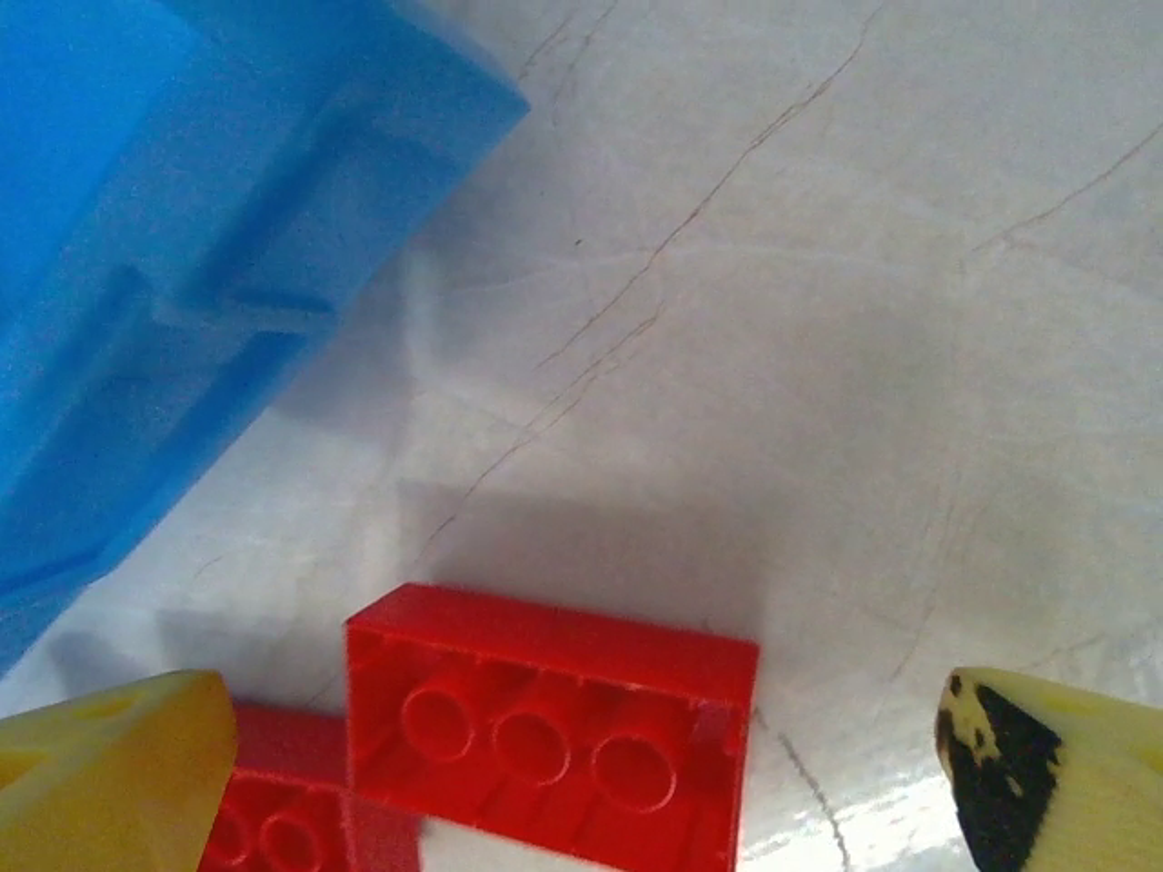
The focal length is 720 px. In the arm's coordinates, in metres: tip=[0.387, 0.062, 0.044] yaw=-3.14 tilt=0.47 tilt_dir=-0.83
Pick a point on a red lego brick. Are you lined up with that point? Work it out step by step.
Red lego brick: pixel (546, 718)
Going straight down, the gripper lands at: (620, 654)
Offset right in the picture ≈ -0.010 m
Offset up in the picture ≈ -0.008 m
Picture right, in the arm's axes = (cos(yaw), sin(yaw)) = (cos(-3.14), sin(-3.14)) = (-1.000, -0.002)
Picture up, in the arm's axes = (-sin(yaw), cos(yaw)) = (0.002, -1.000)
Move = offset right · picture right + offset up · picture up = -0.010 · (-1.000, -0.002) + (-0.008) · (0.002, -1.000) = (0.010, 0.008) m
Target = tip + move = (0.387, 0.062) + (0.010, 0.008) = (0.397, 0.070) m
Length of the move = √(0.010² + 0.008²) = 0.013 m
Lined up (within 0.02 m)? 0.013 < 0.02, so yes
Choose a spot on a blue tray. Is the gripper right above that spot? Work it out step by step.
Blue tray: pixel (164, 273)
Going straight down, the gripper lands at: (620, 654)
Offset right in the picture ≈ -0.037 m
Offset up in the picture ≈ 0.055 m
Picture right, in the arm's axes = (cos(yaw), sin(yaw)) = (cos(-3.14), sin(-3.14)) = (-1.000, -0.002)
Picture up, in the arm's axes = (-sin(yaw), cos(yaw)) = (0.002, -1.000)
Move = offset right · picture right + offset up · picture up = -0.037 · (-1.000, -0.002) + 0.055 · (0.002, -1.000) = (0.037, -0.055) m
Target = tip + move = (0.387, 0.062) + (0.037, -0.055) = (0.424, 0.007) m
Length of the move = √(0.037² + (-0.055)²) = 0.066 m
Lined up (within 0.02 m)? 0.066 ≥ 0.02, so no
